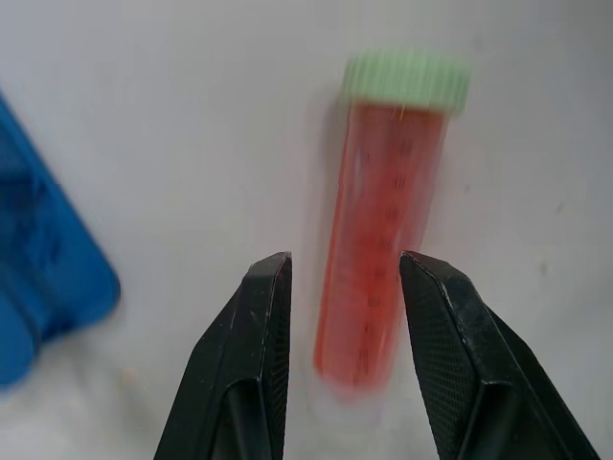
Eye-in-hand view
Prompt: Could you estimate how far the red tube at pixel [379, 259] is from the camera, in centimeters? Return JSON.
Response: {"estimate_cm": 12.9}

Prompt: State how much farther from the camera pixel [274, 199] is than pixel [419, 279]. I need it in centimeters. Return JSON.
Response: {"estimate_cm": 4.3}

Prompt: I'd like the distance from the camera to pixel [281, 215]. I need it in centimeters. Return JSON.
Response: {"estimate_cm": 13.3}

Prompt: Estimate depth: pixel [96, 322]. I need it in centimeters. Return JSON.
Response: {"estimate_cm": 14.4}

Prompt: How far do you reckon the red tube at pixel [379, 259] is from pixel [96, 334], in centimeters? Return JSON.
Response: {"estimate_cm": 11.4}

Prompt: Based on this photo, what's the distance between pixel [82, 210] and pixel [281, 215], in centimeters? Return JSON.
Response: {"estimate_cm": 7.1}

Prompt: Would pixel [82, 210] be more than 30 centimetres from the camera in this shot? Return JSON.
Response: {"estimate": false}

